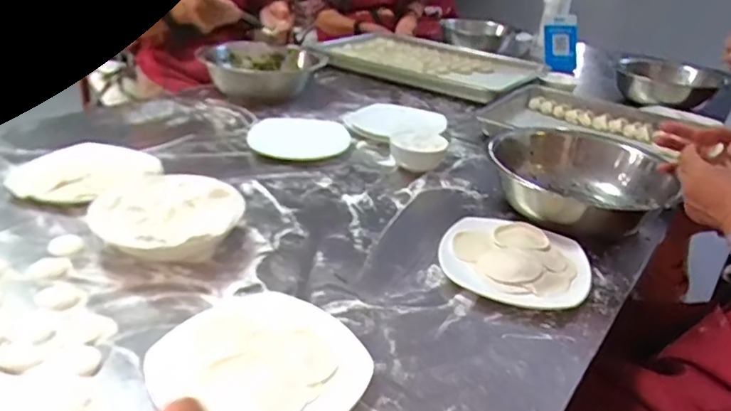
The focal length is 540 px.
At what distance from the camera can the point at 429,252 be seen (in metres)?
0.72

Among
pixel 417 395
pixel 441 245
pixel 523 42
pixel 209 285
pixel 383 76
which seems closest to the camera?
pixel 417 395

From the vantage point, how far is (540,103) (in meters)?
1.28

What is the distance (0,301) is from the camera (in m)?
0.54

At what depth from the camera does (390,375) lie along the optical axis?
51.9cm

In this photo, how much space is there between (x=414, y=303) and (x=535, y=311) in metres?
0.14

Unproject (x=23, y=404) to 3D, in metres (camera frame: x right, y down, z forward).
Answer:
(-0.282, 0.163, 0.445)

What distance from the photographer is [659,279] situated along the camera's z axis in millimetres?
1299

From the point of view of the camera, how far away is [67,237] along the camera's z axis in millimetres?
657

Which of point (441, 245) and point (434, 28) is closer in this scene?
point (441, 245)

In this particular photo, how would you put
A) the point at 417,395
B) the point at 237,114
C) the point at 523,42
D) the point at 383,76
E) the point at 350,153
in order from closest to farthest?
the point at 417,395, the point at 350,153, the point at 237,114, the point at 383,76, the point at 523,42

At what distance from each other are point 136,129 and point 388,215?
48.3 cm

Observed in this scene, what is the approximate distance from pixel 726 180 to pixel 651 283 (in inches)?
31.09

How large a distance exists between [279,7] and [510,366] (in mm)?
1060

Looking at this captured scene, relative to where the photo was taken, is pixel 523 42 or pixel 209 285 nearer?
pixel 209 285

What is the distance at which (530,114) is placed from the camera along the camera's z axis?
1.25 meters

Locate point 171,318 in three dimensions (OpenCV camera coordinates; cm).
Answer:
(-19.9, 11.6, 55.6)

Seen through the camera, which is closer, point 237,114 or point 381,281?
point 381,281

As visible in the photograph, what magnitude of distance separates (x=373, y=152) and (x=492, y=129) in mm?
259

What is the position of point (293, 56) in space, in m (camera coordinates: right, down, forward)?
(-0.175, -0.362, 1.314)

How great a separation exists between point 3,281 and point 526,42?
2.00 m

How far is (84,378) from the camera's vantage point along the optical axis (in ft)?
1.55

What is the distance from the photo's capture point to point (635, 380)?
66.0cm
